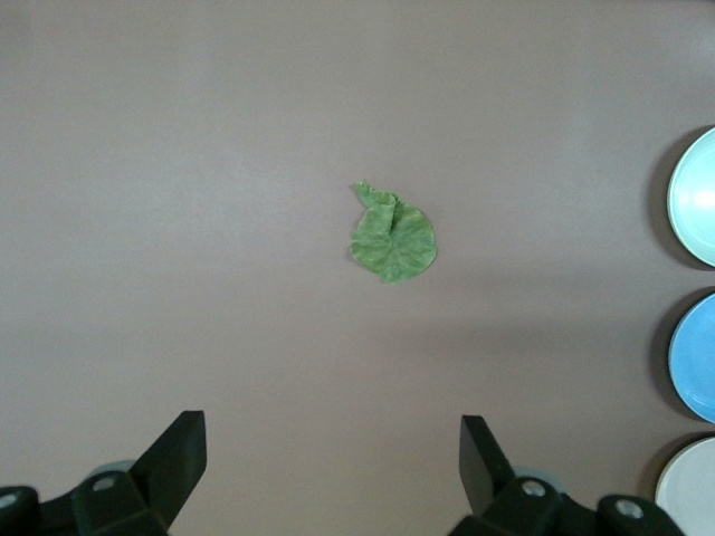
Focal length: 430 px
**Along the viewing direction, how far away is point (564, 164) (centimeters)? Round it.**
About 59 cm.

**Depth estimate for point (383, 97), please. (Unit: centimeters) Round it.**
About 58 cm.

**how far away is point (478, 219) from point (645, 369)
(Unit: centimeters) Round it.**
About 32 cm.

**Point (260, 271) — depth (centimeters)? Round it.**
About 60 cm.

